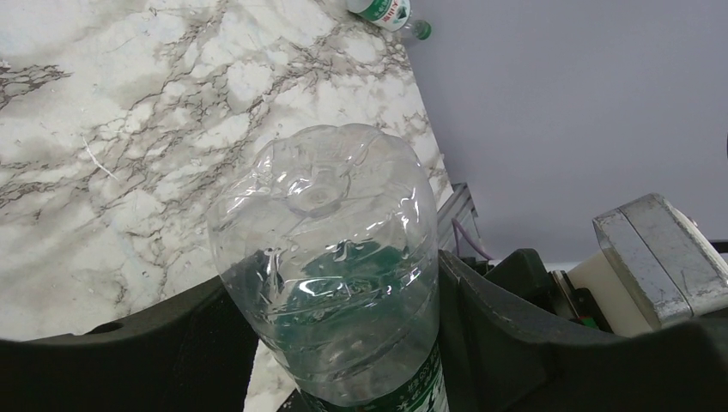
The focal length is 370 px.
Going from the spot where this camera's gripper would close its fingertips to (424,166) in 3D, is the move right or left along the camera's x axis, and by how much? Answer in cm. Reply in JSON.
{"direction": "right", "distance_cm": 11.7}

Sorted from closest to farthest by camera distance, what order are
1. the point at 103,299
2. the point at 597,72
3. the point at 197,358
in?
the point at 197,358
the point at 103,299
the point at 597,72

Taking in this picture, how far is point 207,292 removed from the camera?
0.097m

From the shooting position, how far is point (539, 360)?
57 millimetres

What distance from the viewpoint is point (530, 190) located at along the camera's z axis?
2.517ft

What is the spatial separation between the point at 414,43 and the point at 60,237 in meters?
0.667

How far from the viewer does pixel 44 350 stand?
0.043 metres

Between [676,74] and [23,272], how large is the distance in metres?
0.810

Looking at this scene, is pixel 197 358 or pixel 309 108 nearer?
pixel 197 358

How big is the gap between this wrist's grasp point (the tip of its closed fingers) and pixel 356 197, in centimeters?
5.0

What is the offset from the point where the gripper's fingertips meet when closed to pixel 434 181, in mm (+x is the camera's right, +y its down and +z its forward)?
(142, -77, 596)

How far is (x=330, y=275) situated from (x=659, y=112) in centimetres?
71.1

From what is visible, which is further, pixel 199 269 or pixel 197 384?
pixel 199 269

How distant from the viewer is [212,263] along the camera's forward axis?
36.9 cm

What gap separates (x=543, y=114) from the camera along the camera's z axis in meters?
0.682

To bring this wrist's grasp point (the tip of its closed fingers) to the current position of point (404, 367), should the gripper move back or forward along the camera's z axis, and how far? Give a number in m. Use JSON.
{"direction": "back", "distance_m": 0.035}

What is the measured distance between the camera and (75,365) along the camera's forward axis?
1.87 inches

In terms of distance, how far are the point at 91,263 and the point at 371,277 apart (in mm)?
295

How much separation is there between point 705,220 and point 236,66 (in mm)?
776

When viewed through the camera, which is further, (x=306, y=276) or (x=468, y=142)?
(x=468, y=142)

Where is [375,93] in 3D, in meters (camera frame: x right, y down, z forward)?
(0.014, -0.196, 0.619)

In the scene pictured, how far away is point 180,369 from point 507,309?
0.072 meters

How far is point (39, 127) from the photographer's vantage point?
0.903 feet

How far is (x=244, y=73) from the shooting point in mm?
421

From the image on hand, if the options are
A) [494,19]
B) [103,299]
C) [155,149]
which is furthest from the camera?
[494,19]

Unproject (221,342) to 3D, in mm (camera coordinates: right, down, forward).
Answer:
(-38, 34, 96)

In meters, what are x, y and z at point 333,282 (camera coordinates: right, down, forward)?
(-0.009, 0.018, 0.094)
